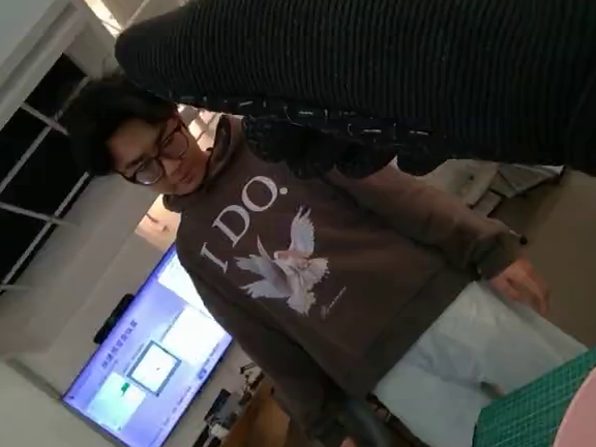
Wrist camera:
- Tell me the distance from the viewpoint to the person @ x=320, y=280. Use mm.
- Close to 648 millimeters.
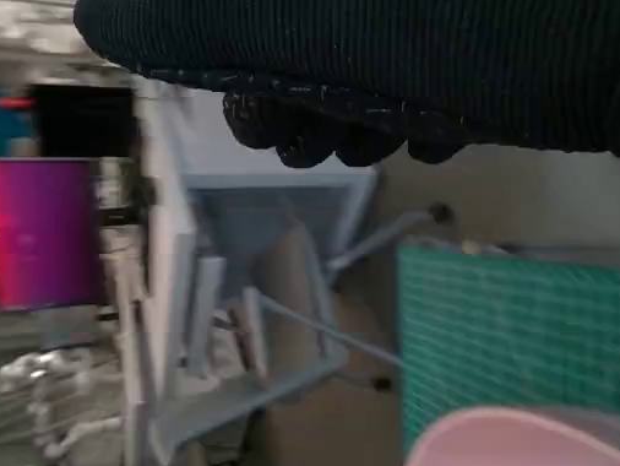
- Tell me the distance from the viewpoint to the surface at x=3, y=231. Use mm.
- Close to 1499 millimeters.
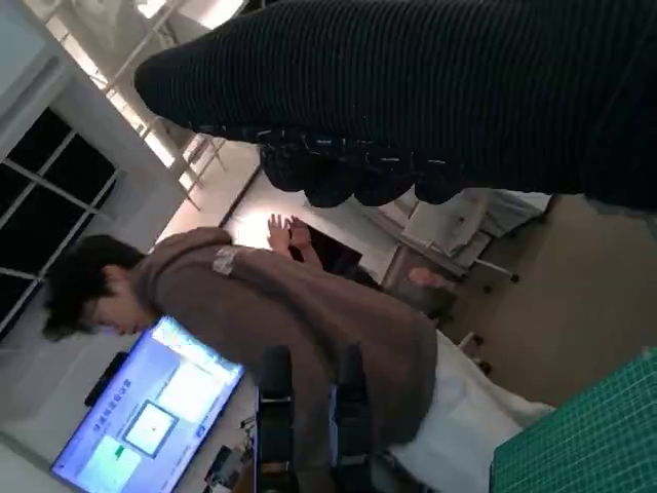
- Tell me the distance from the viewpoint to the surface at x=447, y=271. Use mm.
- Close to 4153 millimeters.
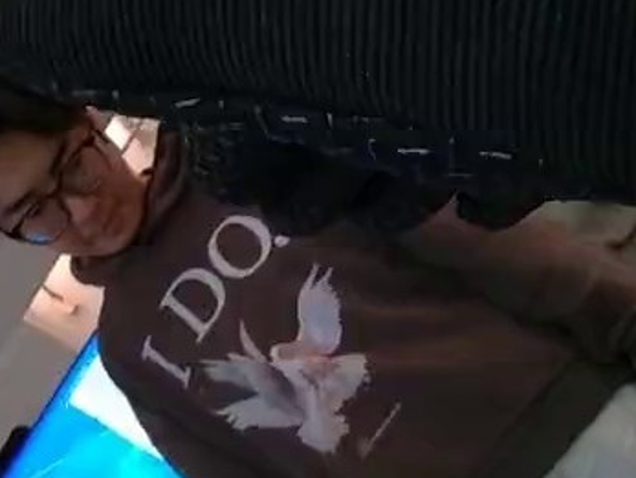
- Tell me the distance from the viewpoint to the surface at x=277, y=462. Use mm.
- Close to 672 millimeters.
